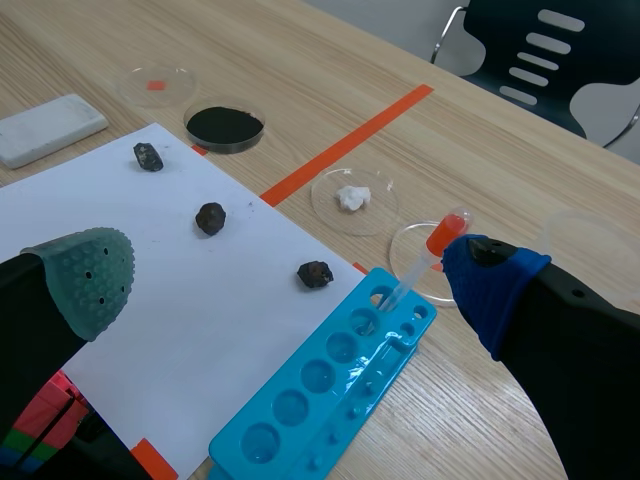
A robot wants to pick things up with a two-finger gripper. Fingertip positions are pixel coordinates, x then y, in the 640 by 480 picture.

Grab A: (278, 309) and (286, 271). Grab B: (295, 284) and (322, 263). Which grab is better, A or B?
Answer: B

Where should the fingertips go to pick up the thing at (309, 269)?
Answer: [[296, 292], [330, 264]]

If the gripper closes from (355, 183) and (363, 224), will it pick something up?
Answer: Yes

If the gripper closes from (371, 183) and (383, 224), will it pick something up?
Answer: No

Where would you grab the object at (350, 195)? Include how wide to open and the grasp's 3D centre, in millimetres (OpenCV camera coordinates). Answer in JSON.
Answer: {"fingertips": [[333, 218], [370, 184]], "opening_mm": 65, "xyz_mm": [26, -37, 393]}

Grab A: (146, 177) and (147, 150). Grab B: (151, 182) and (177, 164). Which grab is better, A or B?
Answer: A

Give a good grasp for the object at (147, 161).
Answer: [[122, 160], [175, 163]]

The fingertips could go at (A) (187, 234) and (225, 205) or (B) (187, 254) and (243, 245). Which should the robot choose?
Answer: A

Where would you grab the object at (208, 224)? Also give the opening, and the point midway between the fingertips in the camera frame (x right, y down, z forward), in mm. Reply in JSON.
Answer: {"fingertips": [[184, 226], [237, 219]], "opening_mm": 46, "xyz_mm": [-103, -14, 352]}

